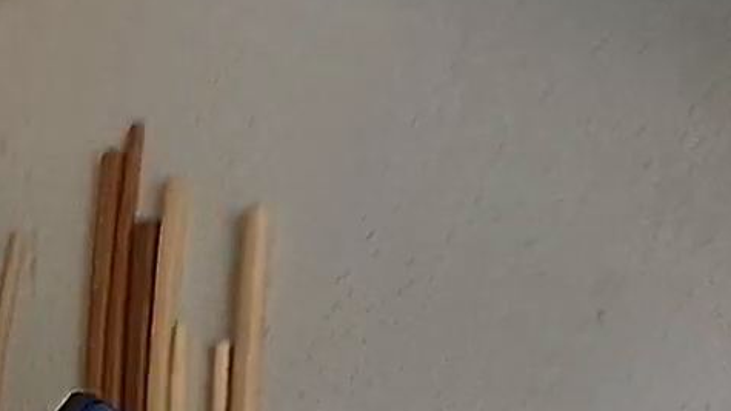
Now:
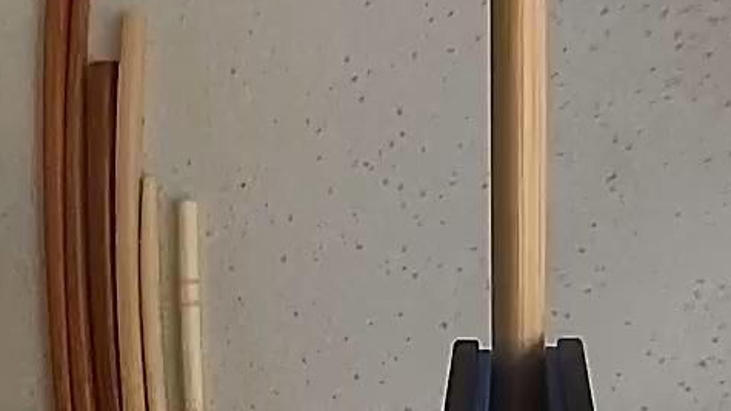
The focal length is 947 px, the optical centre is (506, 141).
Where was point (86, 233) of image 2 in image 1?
[123, 372]
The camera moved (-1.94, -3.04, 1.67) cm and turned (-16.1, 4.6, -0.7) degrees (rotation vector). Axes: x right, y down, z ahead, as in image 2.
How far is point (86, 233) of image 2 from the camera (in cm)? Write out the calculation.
Match in image 1: (123, 372)
Lens distortion: too large to triangulate
Depth: about 23.3 cm
